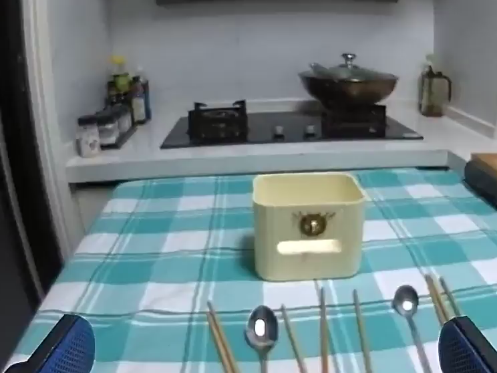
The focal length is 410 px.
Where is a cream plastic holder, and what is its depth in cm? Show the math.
Location: (306, 216)
Endpoints: (255, 228), (363, 224)
Size in pixels = sqrt((363 - 255)^2 + (228 - 224)^2) = 108 px
True size: about 15.3 cm
Depth = focal length * true size / size in pixels = 410 * 15.3 / 108 = 58.1 cm
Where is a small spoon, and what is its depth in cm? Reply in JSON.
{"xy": [261, 331], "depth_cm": 48.1}
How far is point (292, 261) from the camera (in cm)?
59.2
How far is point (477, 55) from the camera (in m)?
1.167
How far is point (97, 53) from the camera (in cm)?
124.0
